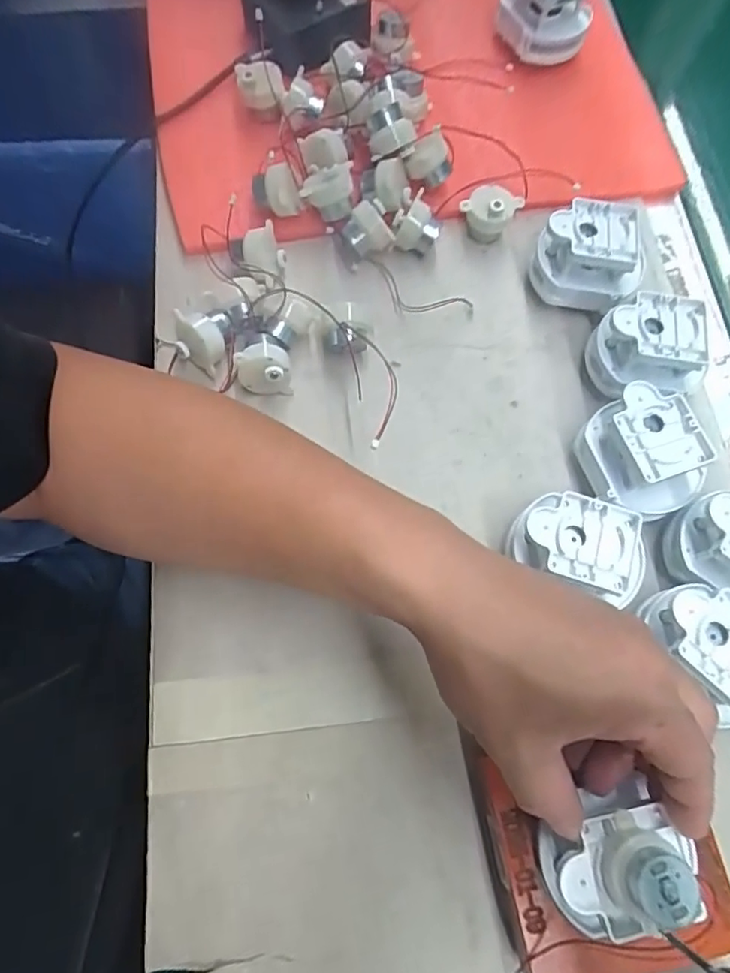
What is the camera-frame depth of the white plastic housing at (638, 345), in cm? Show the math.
Opposite edges: (583, 354), (709, 354)
Actual size parallel to the image plane: about 7.7 cm
Size in the image = 709 - 583 = 126 px
Focal length: about 560 px
Distance = focal length * actual size / size in the image = 560 * 7.7 / 126 = 34.2 cm
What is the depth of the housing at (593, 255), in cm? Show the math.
Opposite edges: (531, 257), (645, 257)
Actual size parallel to the image plane: about 7.4 cm
Size in the image = 645 - 531 = 114 px
Distance = focal length * actual size / size in the image = 560 * 7.4 / 114 = 36.4 cm
